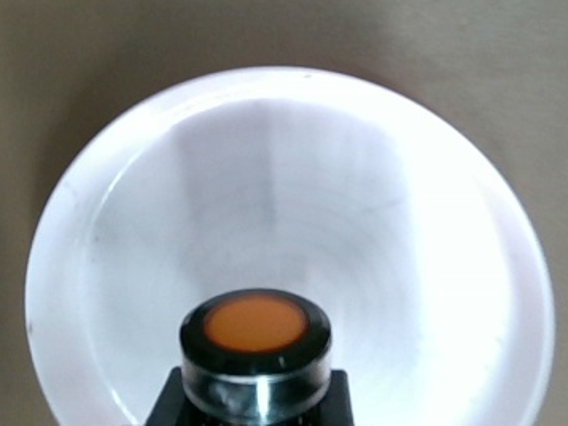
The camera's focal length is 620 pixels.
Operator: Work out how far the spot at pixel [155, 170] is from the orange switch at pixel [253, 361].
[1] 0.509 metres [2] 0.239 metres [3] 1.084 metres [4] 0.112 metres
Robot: [4] 0.112 metres
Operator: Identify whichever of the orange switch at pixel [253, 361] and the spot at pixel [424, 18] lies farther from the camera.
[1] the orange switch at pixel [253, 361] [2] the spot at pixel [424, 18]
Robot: [2] the spot at pixel [424, 18]
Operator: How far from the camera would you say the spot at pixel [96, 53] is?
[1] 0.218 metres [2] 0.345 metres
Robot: [1] 0.218 metres
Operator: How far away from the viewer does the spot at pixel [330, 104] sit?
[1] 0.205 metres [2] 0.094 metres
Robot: [1] 0.205 metres
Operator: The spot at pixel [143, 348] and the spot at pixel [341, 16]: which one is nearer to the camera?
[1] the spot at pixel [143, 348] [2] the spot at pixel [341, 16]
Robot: [2] the spot at pixel [341, 16]
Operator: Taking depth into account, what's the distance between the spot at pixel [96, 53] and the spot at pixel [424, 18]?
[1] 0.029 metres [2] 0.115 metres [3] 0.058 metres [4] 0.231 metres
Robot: [2] 0.115 metres
